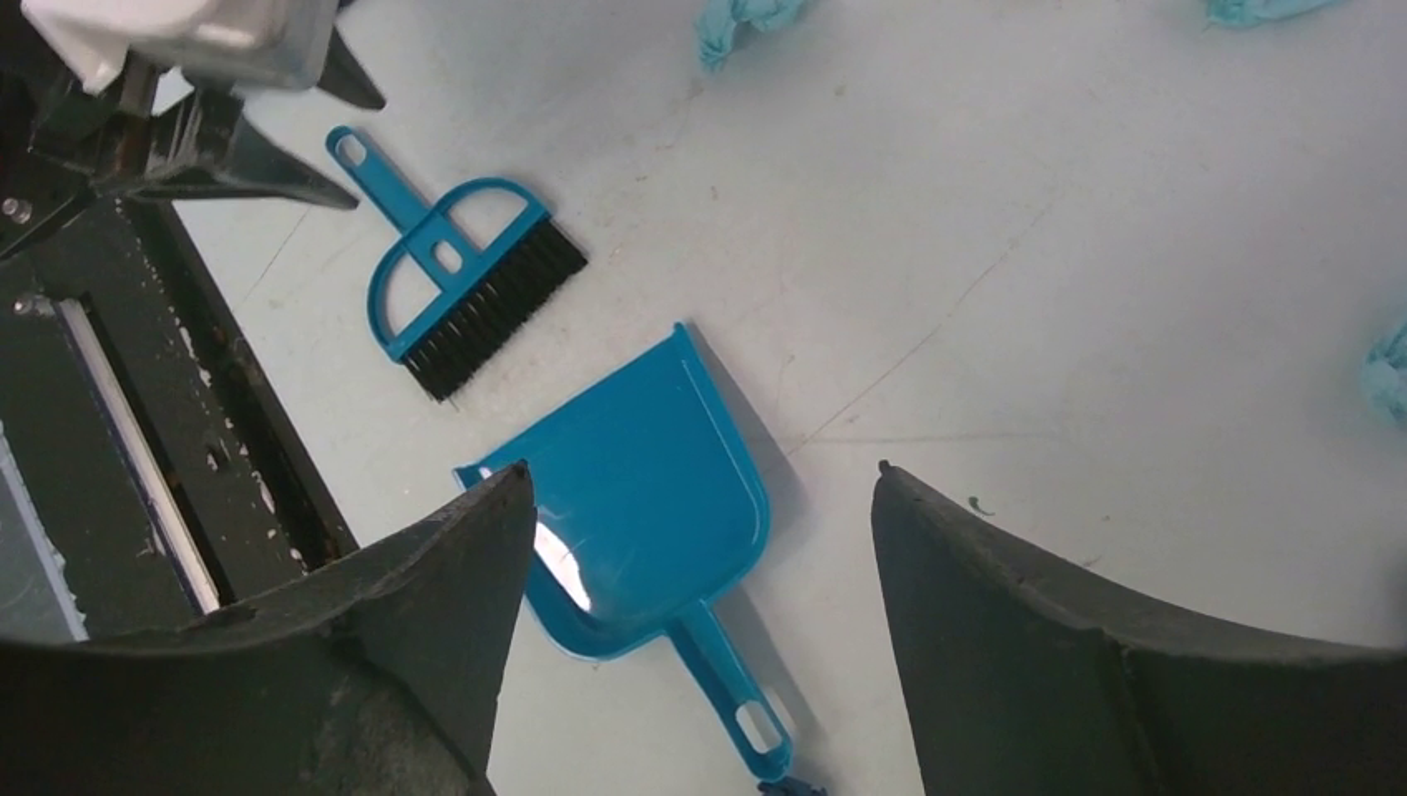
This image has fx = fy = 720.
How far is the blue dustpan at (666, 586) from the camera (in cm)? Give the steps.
Real size: about 10.3 cm
Edge pixels: (561, 646), (766, 530)
Apparent size = sqrt((766 - 561)^2 + (646 - 530)^2) = 236 px
Distance from the camera = focal length * real size / apparent size = 720 * 10.3 / 236 = 31.4 cm
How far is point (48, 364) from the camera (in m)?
0.39
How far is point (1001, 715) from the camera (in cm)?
8.4
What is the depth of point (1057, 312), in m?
0.31
